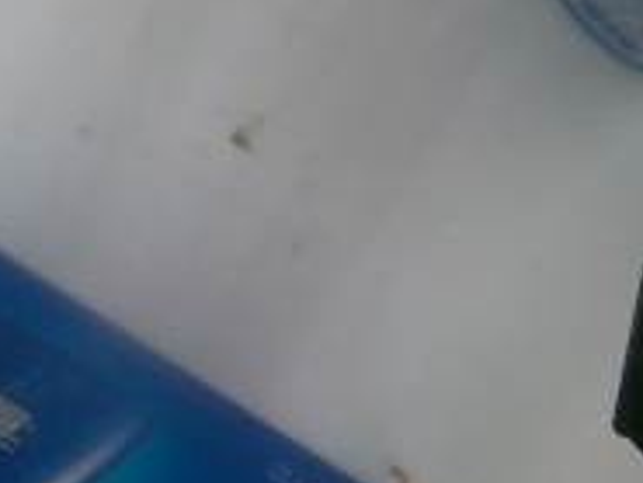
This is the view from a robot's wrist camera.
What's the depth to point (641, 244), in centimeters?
26.2
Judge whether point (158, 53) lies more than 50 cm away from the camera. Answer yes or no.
no
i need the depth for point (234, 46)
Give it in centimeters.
26.1
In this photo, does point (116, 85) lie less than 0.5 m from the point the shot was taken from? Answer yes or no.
yes
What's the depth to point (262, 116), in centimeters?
26.4
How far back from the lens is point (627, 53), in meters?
0.243
